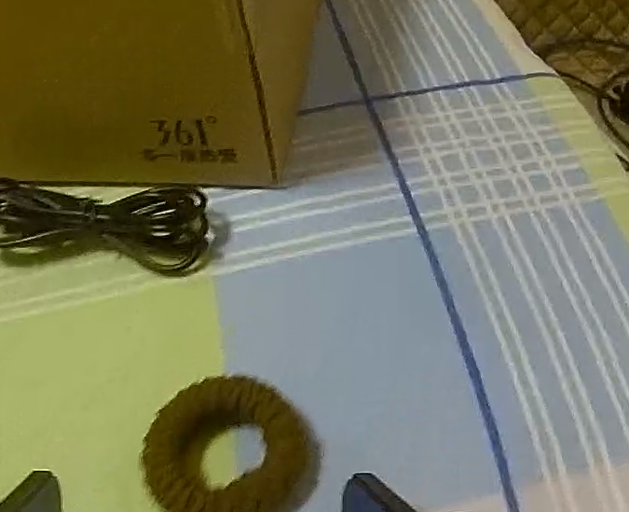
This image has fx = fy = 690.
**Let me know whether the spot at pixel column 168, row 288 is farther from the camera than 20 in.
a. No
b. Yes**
a.

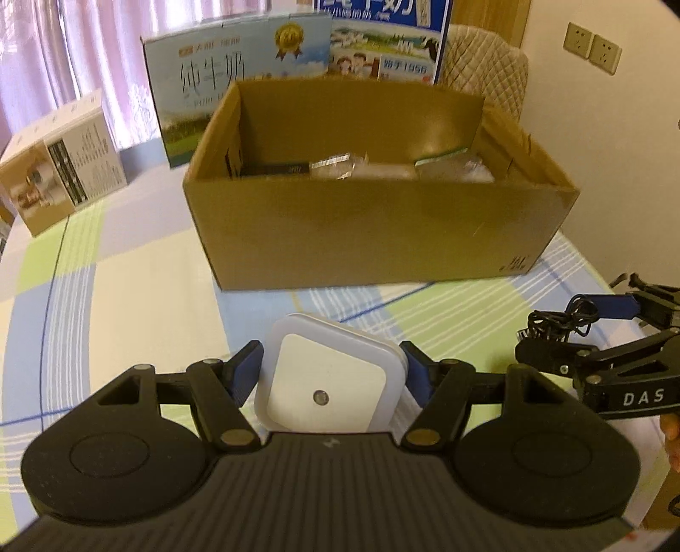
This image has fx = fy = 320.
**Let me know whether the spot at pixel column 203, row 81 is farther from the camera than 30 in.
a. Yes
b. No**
b.

